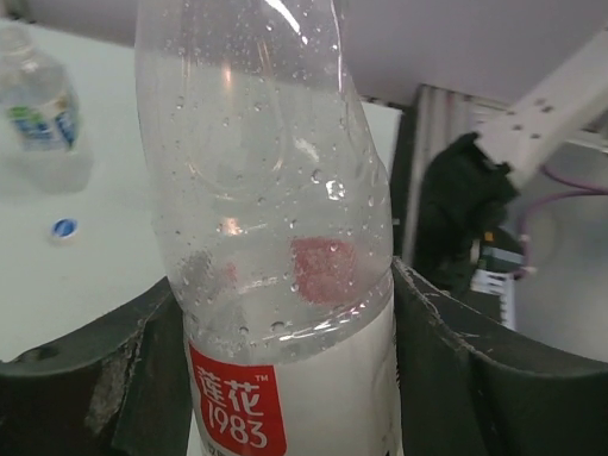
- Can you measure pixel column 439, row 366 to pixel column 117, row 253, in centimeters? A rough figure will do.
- I get 49 centimeters.
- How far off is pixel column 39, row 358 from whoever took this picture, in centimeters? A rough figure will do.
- 7 centimeters.
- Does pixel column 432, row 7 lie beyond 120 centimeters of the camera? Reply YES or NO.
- NO
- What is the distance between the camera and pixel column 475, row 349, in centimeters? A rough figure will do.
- That's 8 centimeters.
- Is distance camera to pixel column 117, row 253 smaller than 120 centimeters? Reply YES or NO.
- YES
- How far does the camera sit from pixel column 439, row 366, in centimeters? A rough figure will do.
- About 9 centimeters.
